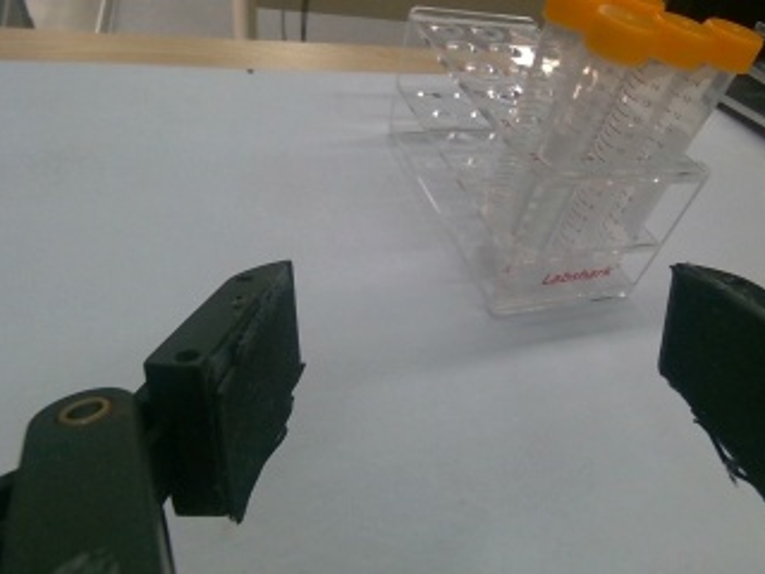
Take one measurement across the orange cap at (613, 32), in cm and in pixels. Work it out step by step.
True size ≈ 1.9 cm
Opposite edges: (592, 24), (650, 46)
Apparent size = √((650 - 592)² + (46 - 24)²) = 62 px
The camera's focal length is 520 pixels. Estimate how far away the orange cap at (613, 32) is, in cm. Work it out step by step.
Depth = focal length · true size / apparent size = 520 · 1.9 / 62 = 15.9 cm
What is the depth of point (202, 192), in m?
0.246
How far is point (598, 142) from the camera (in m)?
0.194
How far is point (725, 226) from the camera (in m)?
0.321
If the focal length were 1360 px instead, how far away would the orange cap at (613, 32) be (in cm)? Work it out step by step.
Depth = focal length · true size / apparent size = 1360 · 1.9 / 62 = 41.7 cm
